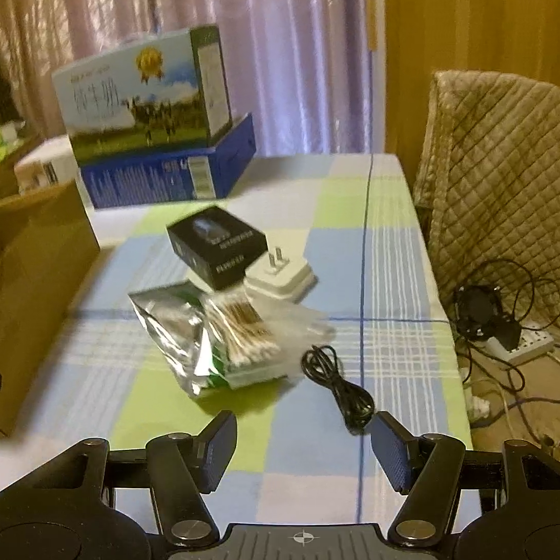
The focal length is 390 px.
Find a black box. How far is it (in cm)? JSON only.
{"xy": [216, 244], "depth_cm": 43.0}
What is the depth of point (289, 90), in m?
1.32
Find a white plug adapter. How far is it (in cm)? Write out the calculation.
Pixel: (276, 276)
Opposite edges: (251, 264), (311, 285)
Size in pixels = √((311 − 251)² + (285 − 264)²) = 64 px
Actual size ≈ 7.0 cm
Depth = focal length × actual size / size in pixels = 390 × 7.0 / 64 = 42.7 cm
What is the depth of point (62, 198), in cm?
42.0
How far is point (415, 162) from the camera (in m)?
0.69
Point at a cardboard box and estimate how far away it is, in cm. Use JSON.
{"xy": [160, 89], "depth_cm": 46.6}
